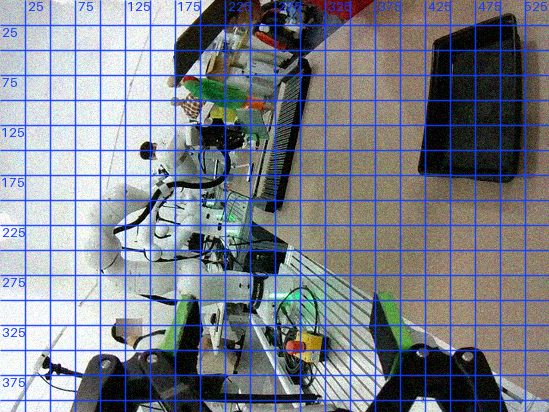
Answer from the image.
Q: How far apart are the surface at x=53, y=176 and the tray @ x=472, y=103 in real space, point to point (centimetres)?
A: 567 centimeters
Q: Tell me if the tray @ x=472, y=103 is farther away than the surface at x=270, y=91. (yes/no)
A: No
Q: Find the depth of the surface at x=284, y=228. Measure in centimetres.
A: 85 centimeters
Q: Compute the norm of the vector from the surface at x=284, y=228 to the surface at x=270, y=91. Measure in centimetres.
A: 475 centimeters
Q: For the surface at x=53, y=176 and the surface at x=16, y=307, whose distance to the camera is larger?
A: The surface at x=53, y=176
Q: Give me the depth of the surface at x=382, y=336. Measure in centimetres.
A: 11 centimeters
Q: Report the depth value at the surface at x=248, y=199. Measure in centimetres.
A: 210 centimeters
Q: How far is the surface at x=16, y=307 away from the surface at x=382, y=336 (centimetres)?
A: 493 centimeters
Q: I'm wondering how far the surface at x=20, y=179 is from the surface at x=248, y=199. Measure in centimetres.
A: 473 centimeters
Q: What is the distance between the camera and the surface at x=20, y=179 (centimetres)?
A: 406 centimeters
